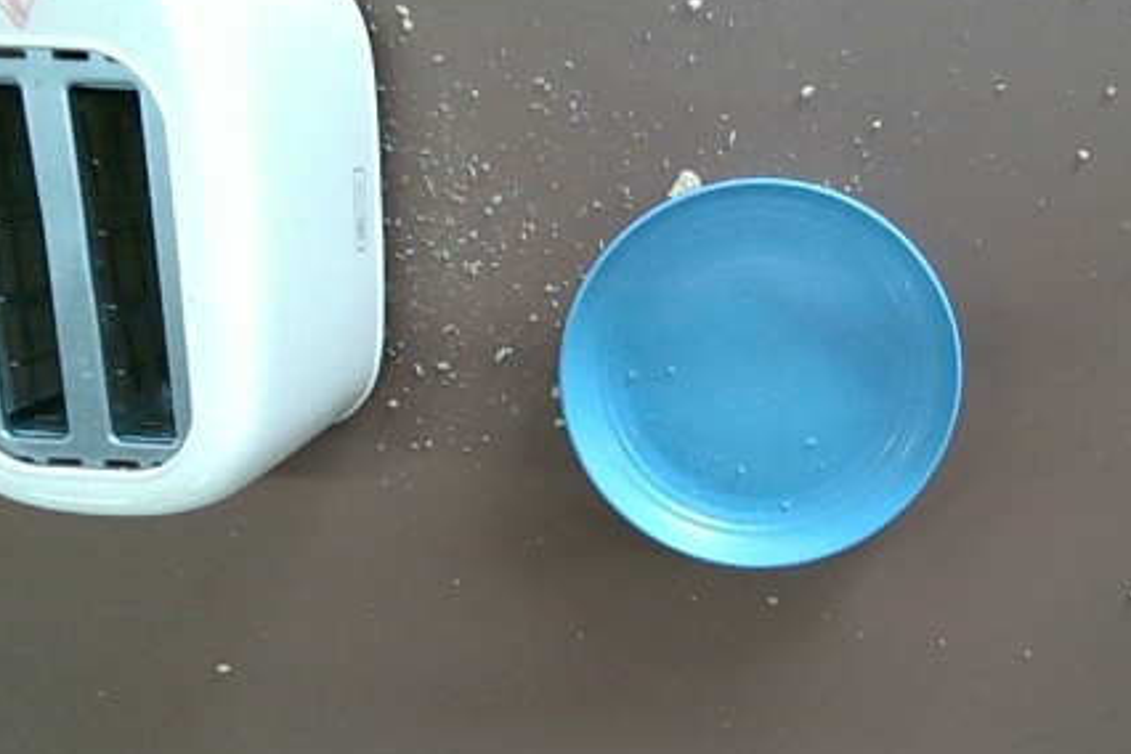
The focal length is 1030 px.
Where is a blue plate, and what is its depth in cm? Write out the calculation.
Location: (763, 341)
Endpoints: (621, 513), (899, 235)
Size in the image = sqrt((899 - 621)^2 + (513 - 235)^2) = 393 px
Real size ≈ 19.5 cm
Depth = focal length * real size / size in the image = 1030 * 19.5 / 393 = 51.1 cm
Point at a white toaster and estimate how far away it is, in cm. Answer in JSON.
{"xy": [126, 91], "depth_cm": 36.1}
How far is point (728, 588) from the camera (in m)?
0.57
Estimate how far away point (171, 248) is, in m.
0.36
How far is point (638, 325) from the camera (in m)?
0.52
